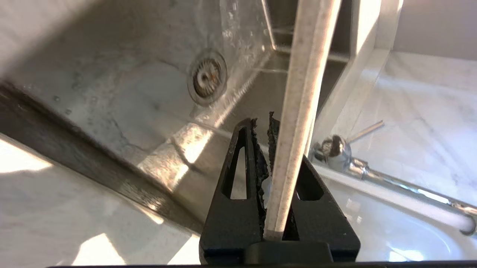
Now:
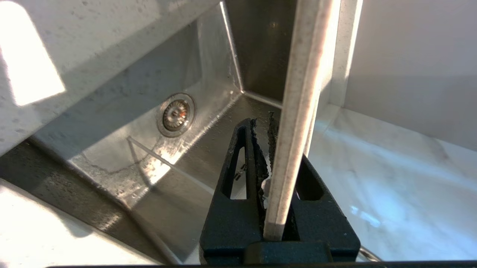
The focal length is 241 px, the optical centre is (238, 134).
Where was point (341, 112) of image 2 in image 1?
[392, 56]
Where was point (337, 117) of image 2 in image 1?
[388, 63]
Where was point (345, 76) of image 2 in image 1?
[397, 8]
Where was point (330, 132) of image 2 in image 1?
[383, 80]
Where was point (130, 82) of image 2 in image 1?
[153, 38]
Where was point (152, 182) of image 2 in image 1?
[190, 160]
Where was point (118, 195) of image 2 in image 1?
[158, 176]
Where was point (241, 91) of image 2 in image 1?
[273, 47]
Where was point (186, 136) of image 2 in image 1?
[220, 102]
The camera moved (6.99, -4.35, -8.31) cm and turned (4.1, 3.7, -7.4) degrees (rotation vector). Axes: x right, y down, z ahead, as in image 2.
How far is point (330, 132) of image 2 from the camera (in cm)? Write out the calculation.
In image 1: (383, 80)
Lens distortion: small
With the camera's turn undone = (383, 80) rotated by (-4.1, -3.7, 7.4) degrees = (366, 117)
Parallax in x = 366 - 330 = 36 px
Pixels from centre = 366 - 238 = 128 px
Depth = (focal length * move right - pixels from centre * move ahead) / parallax = (241 * 6.99 - 128 * (-8.31)) / 36 = (1684.59 - (-1063.68)) / 36 = 2748.27 / 36 = 76.3 cm
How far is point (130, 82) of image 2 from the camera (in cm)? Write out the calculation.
In image 1: (153, 38)
Lens distortion: small
With the camera's turn undone = (153, 38) rotated by (-4.1, -3.7, 7.4) degrees = (150, 44)
Parallax in y = 44 - 82 = -38 px
Pixels from centre = 44 - 134 = -90 px
Depth = (focal length * move down - pixels from centre * move ahead) / parallax = (241 * (-4.35) - (-90) * (-8.31)) / (-38) = (-1048.35 - 747.9) / (-38) = -1796.25 / (-38) = 47.3 cm
